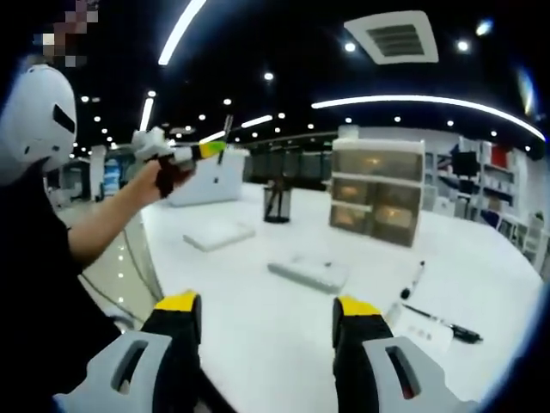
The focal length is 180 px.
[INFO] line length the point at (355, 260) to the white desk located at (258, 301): 0.19 m
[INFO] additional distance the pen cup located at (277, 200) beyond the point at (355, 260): 0.21 m
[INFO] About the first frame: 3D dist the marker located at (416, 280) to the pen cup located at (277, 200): 0.39 m
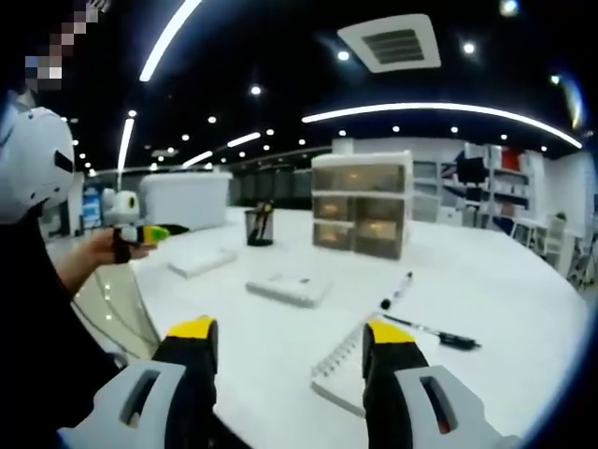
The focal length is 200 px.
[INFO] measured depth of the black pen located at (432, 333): 0.15 m
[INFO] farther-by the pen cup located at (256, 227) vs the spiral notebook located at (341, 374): 0.41 m
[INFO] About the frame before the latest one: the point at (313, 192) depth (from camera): 1.32 m
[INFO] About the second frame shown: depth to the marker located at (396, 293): 0.26 m
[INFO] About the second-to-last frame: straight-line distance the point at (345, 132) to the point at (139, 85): 5.52 m
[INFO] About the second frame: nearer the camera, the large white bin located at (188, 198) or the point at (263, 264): The point at (263, 264)
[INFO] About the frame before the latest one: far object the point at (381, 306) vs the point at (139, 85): The point at (139, 85)
